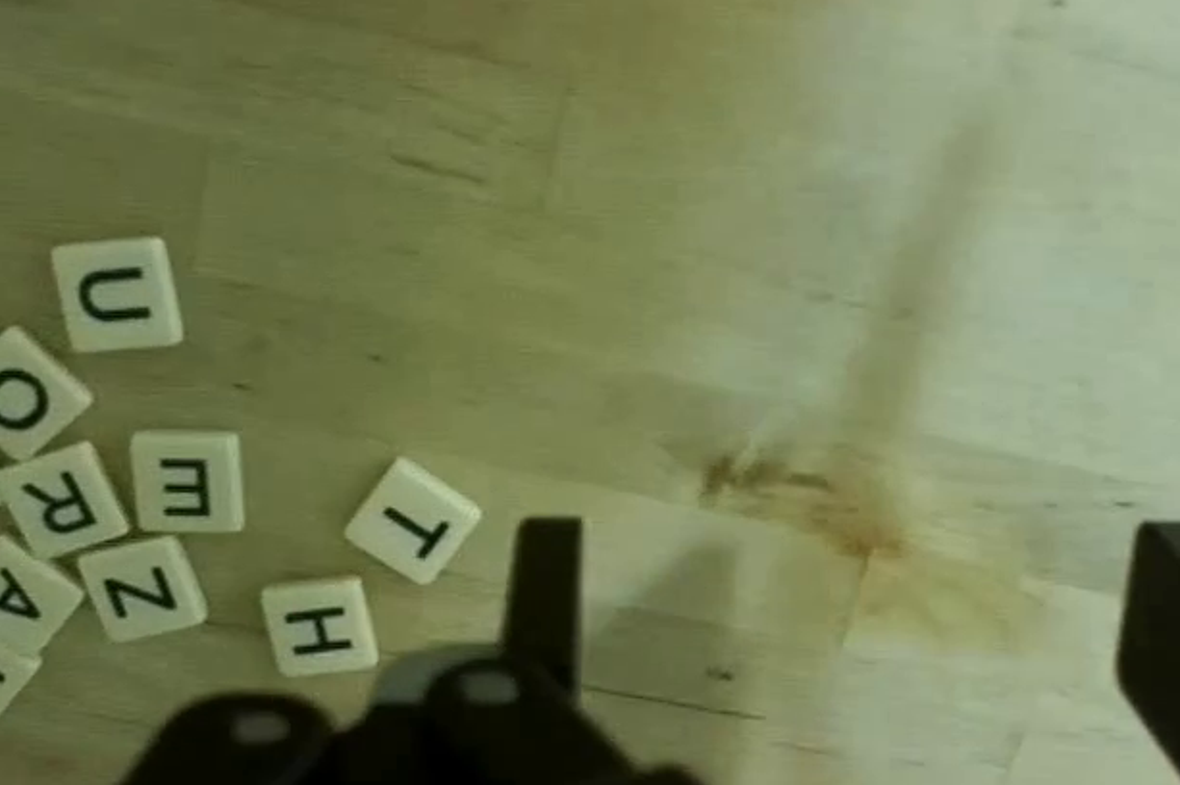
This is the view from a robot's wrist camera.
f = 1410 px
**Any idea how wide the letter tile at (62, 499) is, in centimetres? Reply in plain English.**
The letter tile at (62, 499) measures 2.0 centimetres across.

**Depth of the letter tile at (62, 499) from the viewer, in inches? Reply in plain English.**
The letter tile at (62, 499) lies at roughly 10.0 inches from the camera.

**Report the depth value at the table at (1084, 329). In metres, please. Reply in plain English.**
The range from the camera to the table at (1084, 329) is 0.249 metres.

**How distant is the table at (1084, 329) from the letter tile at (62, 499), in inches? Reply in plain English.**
distance from the letter tile at (62, 499) to the table at (1084, 329) is roughly 7.2 inches

